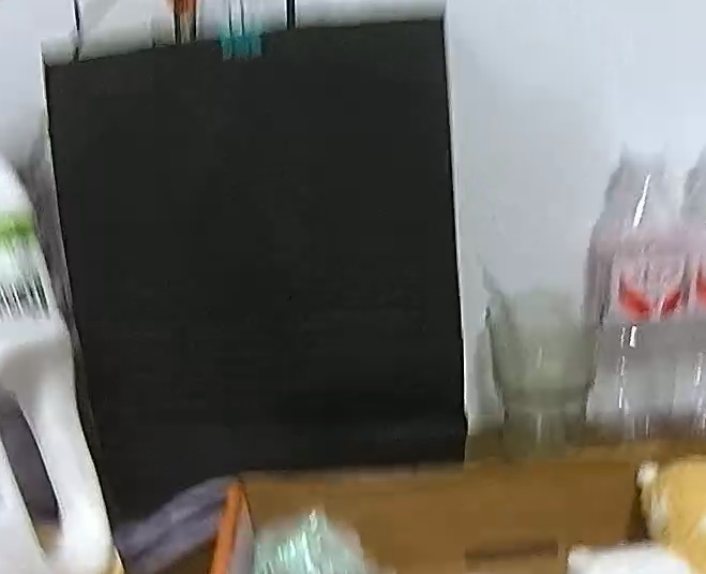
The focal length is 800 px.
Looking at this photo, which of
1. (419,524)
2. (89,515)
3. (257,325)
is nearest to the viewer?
(89,515)

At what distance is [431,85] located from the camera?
1.487 ft

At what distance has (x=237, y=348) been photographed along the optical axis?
51.3cm

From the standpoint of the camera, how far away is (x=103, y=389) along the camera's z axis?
1.726 ft

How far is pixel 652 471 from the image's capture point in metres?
0.45

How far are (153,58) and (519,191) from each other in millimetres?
278

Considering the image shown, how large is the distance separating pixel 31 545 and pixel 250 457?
0.735 feet

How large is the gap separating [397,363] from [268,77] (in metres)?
0.20

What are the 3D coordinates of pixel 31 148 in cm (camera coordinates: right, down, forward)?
(-24.8, -11.3, 58.3)

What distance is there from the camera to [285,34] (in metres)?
0.46

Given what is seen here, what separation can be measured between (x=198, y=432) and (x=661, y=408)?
357mm

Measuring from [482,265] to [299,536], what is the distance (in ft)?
0.89

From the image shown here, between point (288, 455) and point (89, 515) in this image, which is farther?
point (288, 455)

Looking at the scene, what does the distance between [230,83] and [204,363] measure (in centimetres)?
18.0

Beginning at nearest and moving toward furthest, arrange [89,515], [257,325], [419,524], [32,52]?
[89,515] → [419,524] → [257,325] → [32,52]

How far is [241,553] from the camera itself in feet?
1.37

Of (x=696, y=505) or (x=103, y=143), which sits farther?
(x=103, y=143)

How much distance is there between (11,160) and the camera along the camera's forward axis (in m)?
0.59

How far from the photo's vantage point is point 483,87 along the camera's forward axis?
0.56 metres

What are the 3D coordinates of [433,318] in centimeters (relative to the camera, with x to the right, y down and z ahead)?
(5.0, 1.9, 49.6)

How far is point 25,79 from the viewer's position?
0.56m

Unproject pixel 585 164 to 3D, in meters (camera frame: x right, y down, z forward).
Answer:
(0.170, -0.094, 0.574)
